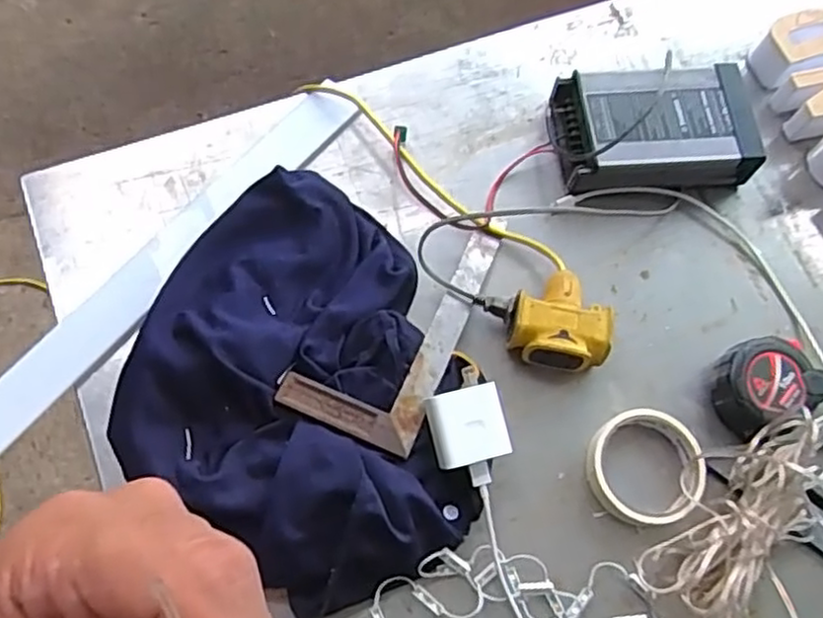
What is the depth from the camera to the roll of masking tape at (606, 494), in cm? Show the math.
Edges: (585, 466), (706, 466)
True size across the view: about 9.6 cm
Size in the image = 706 - 585 = 121 px
Focal length: about 700 px
Depth = focal length * true size / size in the image = 700 * 9.6 / 121 = 55.5 cm
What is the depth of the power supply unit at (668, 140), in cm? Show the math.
Edges: (548, 135), (757, 123)
True size across the view: about 19.8 cm
Size in the image = sqrt((757 - 548)^2 + (135 - 123)^2) = 209 px
Depth = focal length * true size / size in the image = 700 * 19.8 / 209 = 66.3 cm
